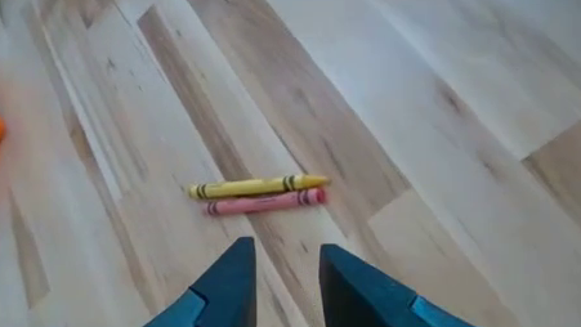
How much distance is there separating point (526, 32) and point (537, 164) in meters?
0.06

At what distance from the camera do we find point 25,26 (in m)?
0.40

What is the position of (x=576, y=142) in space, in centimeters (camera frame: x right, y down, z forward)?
(12.4, -0.9, 19.2)

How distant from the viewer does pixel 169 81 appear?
0.30 metres

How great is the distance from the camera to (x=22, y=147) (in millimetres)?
364

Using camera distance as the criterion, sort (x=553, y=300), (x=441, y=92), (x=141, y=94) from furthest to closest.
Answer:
1. (x=141, y=94)
2. (x=441, y=92)
3. (x=553, y=300)

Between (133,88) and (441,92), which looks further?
(133,88)

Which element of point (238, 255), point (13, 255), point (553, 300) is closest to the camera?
point (238, 255)

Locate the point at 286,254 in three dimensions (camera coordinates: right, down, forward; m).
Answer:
(-0.003, 0.052, 0.238)

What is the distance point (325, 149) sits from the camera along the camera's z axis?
0.788 feet

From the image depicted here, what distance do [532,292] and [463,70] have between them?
0.358 ft

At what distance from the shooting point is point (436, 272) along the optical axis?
0.20m

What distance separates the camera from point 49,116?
355 mm

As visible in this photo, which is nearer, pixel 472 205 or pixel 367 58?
pixel 472 205

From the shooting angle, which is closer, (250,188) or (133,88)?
(250,188)

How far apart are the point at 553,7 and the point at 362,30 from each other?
89mm

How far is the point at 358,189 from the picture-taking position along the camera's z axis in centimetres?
22.8

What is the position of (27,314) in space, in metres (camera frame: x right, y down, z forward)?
(-0.218, 0.125, 0.323)

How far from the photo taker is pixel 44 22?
0.38m

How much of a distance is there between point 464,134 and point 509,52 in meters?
0.04

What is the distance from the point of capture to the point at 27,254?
0.34 metres

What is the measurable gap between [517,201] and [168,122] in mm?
218

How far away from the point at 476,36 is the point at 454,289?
0.408 feet
